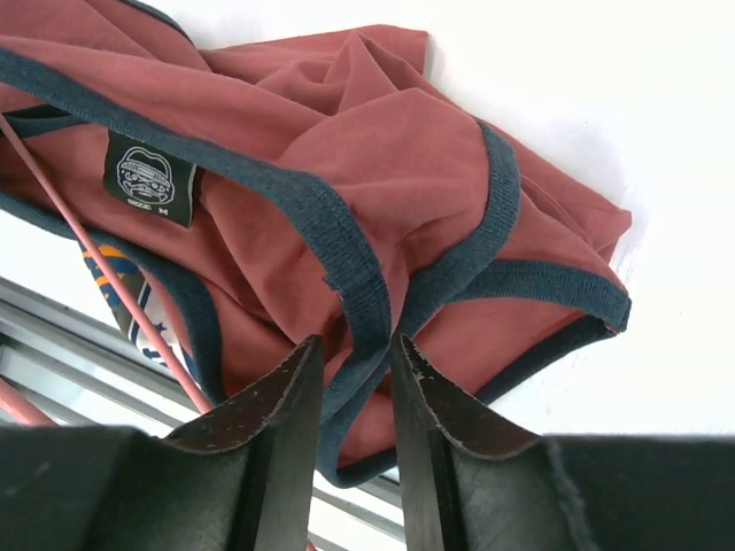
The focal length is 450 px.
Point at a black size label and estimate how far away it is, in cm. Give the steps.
Pixel: (144, 177)
Edge pixels: (104, 162), (190, 194)
Apparent size = √((190 - 104)² + (194 - 162)²) = 92 px
Physical size ≈ 3.8 cm
Distance = focal length × physical size / apparent size = 450 × 3.8 / 92 = 18.6 cm
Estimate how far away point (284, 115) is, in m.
0.177
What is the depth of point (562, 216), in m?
0.192
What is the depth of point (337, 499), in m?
0.274
